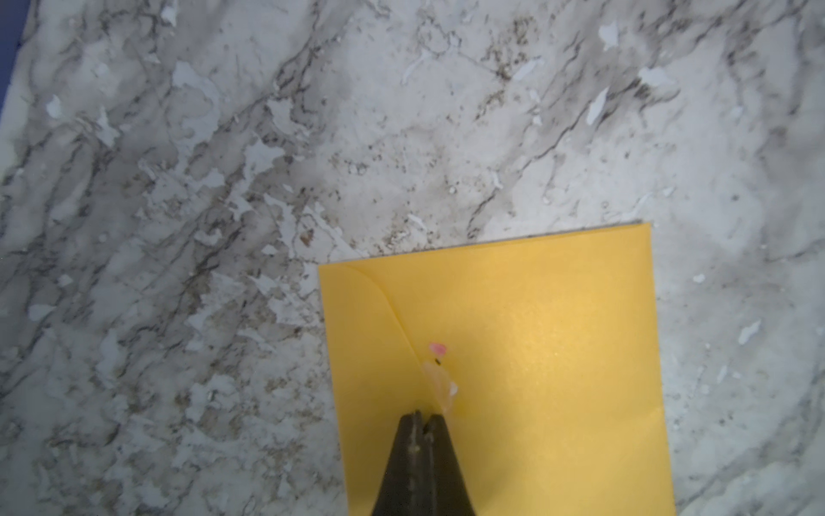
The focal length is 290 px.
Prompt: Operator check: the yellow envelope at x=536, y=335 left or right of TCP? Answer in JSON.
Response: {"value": "right"}

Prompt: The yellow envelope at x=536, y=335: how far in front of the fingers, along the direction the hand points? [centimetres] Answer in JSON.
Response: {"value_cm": 1.1}

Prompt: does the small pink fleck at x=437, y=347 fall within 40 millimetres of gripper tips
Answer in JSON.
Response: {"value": true}

